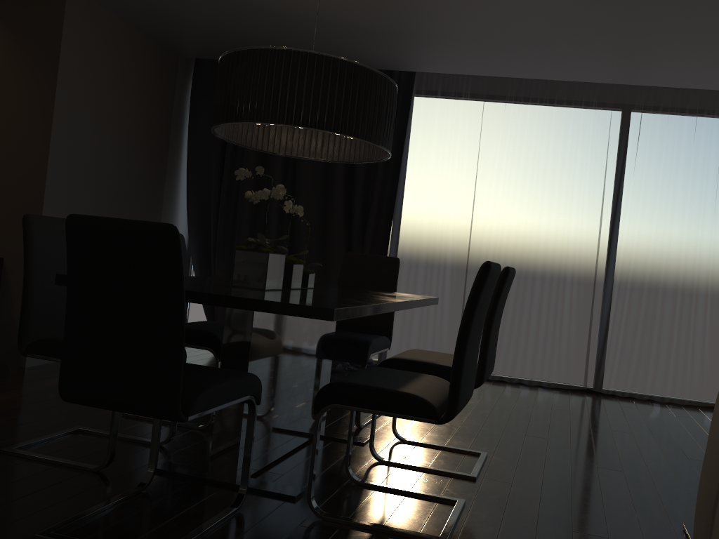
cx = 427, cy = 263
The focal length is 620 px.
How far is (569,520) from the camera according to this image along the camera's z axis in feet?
7.88

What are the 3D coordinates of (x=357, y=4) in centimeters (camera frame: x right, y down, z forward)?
(-44, -161, 384)

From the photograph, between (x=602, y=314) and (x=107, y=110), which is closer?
(x=107, y=110)

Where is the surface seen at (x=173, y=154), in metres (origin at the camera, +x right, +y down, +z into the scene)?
(-2.22, -0.96, 5.41)

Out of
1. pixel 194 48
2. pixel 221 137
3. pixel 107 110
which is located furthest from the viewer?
pixel 194 48

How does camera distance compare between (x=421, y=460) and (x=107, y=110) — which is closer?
(x=421, y=460)

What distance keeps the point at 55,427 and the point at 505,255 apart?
360 centimetres

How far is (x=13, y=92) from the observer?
4074 mm

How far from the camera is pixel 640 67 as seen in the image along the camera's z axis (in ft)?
14.5

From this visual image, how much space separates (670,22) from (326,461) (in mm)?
3088

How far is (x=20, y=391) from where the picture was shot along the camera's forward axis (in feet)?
11.2

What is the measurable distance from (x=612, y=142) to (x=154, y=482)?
4.35 metres

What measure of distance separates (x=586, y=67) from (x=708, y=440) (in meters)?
3.32

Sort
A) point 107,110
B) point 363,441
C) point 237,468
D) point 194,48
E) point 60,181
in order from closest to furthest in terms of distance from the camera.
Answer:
1. point 237,468
2. point 363,441
3. point 60,181
4. point 107,110
5. point 194,48

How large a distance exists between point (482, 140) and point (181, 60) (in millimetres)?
2707

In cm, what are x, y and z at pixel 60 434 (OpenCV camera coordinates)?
(-162, 76, 273)

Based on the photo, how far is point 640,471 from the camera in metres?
3.14

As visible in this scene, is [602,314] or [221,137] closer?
[221,137]

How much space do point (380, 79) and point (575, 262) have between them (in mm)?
3114

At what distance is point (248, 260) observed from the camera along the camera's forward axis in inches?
96.9

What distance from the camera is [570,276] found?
526cm

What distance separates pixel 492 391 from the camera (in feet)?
16.1

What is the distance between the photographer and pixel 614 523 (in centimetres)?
242
